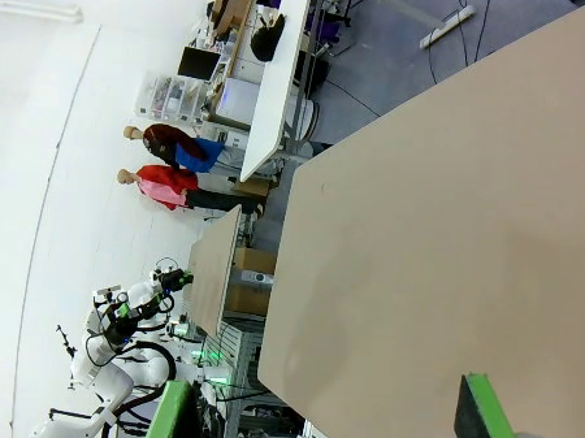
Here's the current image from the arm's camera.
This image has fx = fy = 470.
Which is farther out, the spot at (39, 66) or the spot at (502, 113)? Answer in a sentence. Of the two, the spot at (39, 66) and the spot at (502, 113), the farther is the spot at (39, 66).
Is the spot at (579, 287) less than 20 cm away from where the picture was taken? No.
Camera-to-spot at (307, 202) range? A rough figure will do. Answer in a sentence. The depth of the spot at (307, 202) is 117 cm.
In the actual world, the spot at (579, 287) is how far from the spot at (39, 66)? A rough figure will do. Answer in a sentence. The spot at (39, 66) lies at a distance from the spot at (579, 287) of about 547 cm.
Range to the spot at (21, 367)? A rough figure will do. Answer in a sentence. The spot at (21, 367) has a depth from the camera of 445 cm.
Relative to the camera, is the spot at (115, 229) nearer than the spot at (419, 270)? No.
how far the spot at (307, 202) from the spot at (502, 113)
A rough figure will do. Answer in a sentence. The distance from the spot at (307, 202) to the spot at (502, 113) is 67 cm.
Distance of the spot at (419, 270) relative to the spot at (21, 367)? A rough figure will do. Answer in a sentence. The real-world distance between the spot at (21, 367) and the spot at (419, 270) is approximately 520 cm.
